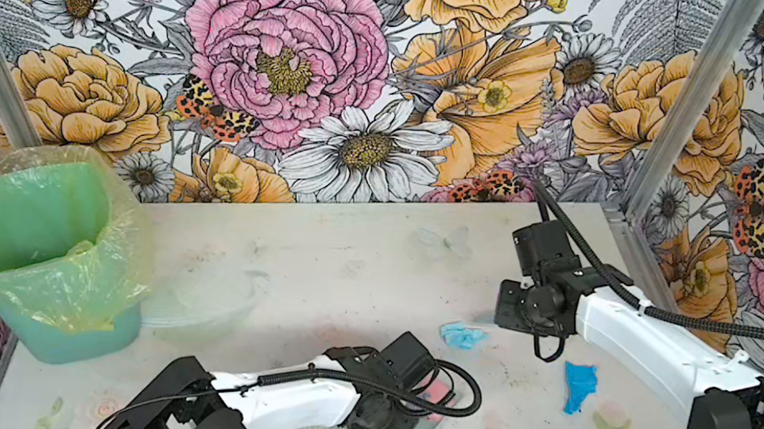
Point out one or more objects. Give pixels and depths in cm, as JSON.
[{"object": "green bin with bag", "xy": [58, 239], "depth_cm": 100.0}]
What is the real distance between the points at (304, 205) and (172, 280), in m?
0.324
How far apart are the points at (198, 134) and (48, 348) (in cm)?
45.9
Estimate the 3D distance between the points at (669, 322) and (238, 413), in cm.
40.6
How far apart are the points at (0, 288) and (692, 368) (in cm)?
79.0
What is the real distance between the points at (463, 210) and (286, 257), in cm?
39.4
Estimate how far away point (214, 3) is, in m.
0.944
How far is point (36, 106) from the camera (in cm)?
107.0
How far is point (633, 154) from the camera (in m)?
1.194
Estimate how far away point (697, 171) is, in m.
1.080
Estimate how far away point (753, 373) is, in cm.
50.5
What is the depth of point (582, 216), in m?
1.250
